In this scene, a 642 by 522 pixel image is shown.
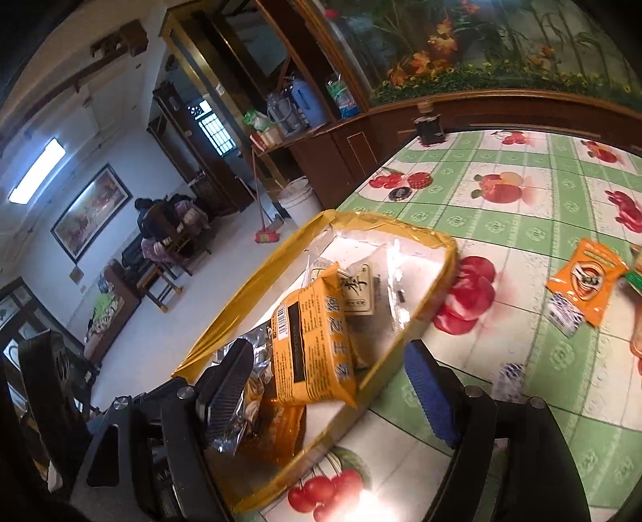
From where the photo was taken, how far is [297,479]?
0.141m

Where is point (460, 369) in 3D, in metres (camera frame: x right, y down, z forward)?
(0.098, 0.068, 0.154)

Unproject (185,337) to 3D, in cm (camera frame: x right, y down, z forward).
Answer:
(-126.0, 54.0, 189.5)

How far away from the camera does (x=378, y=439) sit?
14.8 centimetres

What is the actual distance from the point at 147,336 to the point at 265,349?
304.9 cm

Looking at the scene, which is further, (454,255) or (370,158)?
(370,158)

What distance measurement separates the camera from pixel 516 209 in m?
0.221

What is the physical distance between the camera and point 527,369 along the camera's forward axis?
4.89 inches

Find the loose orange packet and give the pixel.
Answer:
(585, 278)

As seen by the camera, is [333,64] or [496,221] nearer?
[496,221]

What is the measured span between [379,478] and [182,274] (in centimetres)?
359.1

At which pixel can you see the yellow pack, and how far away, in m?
(309, 345), 0.162 m

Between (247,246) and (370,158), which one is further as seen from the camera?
(247,246)

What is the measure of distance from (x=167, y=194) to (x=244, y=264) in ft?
10.534

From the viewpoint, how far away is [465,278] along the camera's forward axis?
20.5 centimetres

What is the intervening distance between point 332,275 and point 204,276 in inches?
109.93

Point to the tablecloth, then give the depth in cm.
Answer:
[521,224], 20.5 cm

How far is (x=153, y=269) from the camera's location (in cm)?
261.5

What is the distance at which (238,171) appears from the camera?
3.634 m

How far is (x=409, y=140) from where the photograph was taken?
0.488 m
